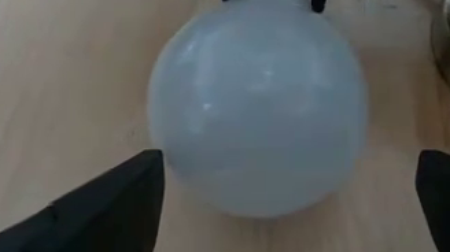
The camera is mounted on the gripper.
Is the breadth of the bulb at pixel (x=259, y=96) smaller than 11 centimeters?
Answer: Yes.
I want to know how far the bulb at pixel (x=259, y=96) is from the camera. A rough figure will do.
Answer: Approximately 0.10 meters.
